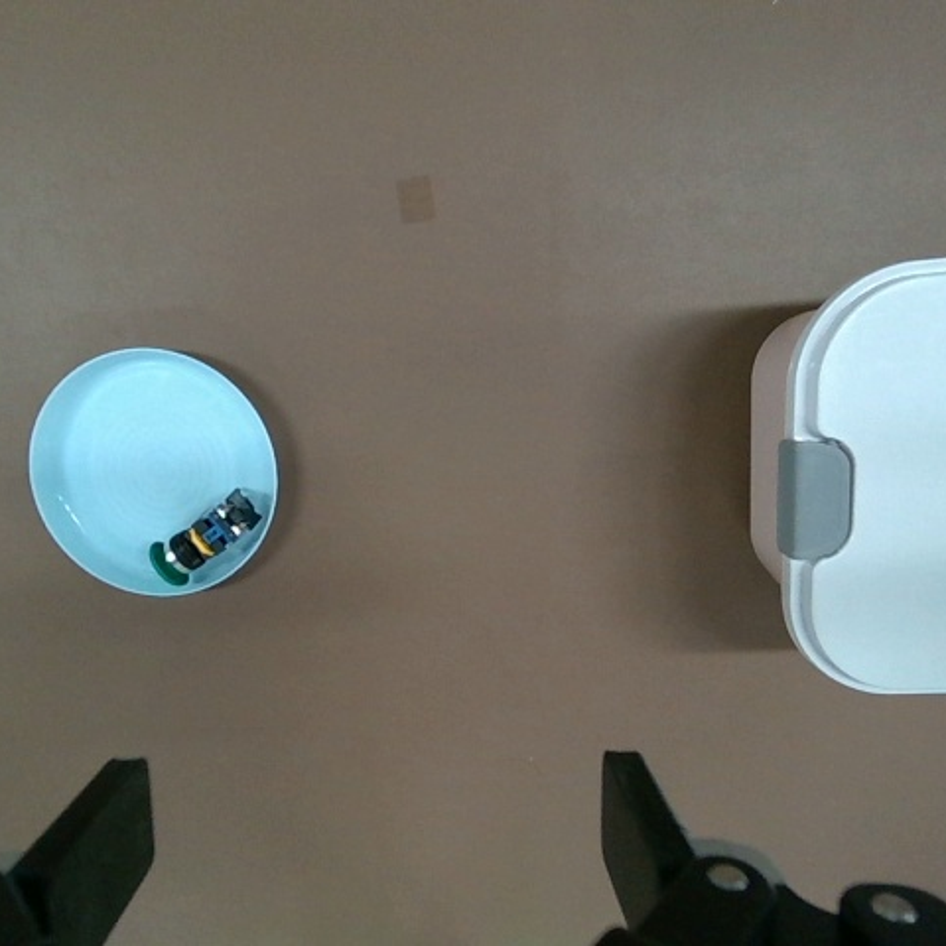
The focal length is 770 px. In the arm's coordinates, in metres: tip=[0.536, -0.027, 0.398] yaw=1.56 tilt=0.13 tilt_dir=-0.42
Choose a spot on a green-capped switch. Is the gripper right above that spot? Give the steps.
Green-capped switch: at (203, 544)
Where the gripper would land: (445, 450)
Offset right in the image ≈ -0.171 m
Offset up in the image ≈ -0.059 m
Image right, in the arm's axes = (cos(yaw), sin(yaw)) = (cos(1.56), sin(1.56)) = (0.011, 1.000)
Image up, in the arm's axes = (-sin(yaw), cos(yaw)) = (-1.000, 0.011)
Move = offset right · image right + offset up · image up = -0.171 · (0.011, 1.000) + (-0.059) · (-1.000, 0.011) = (0.057, -0.172) m
Goal = tip + move = (0.536, -0.027) + (0.057, -0.172) = (0.593, -0.199) m
Distance to move = √(0.057² + (-0.172)²) = 0.181 m
Lined up (within 0.02 m)? 0.181 ≥ 0.02, so no
